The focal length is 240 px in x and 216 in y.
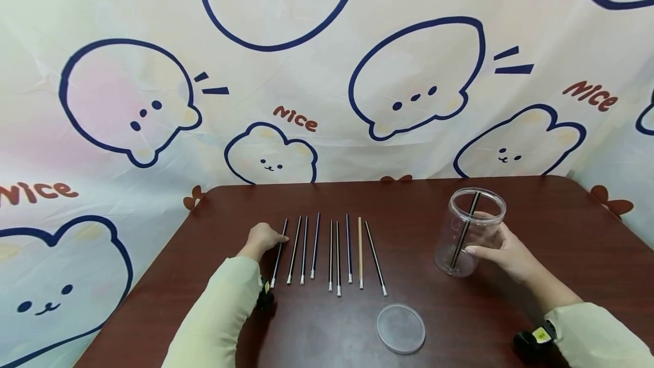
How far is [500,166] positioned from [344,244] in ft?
1.506

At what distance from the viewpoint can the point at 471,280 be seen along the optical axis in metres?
0.447

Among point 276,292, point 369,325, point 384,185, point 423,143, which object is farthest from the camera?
point 384,185

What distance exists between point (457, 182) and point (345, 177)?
0.319 m

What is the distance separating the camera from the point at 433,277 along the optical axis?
0.453 meters

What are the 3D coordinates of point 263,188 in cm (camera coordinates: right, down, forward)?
(-21.1, 1.3, 73.5)

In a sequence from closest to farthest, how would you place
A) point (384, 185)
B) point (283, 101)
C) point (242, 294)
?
point (242, 294) < point (283, 101) < point (384, 185)

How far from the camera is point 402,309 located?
1.323ft

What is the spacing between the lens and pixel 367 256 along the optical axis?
49.5 centimetres

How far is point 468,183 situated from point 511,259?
37.5 cm

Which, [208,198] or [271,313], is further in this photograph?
[208,198]

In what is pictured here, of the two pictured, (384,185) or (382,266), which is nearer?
(382,266)

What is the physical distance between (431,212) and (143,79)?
70.5cm

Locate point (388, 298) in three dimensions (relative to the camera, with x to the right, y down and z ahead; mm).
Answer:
(98, 224, 431)

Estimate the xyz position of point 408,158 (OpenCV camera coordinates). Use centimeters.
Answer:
(19.3, -7.5, 62.7)

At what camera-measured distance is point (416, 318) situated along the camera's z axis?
38.7 centimetres

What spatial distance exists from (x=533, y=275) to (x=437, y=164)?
354 millimetres

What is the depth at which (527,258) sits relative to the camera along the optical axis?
349 millimetres

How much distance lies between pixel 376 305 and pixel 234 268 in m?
0.248

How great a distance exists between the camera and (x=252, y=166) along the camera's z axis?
682mm

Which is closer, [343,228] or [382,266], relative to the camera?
[382,266]

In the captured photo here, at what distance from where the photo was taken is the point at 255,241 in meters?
0.441

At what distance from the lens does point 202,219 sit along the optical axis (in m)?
0.634
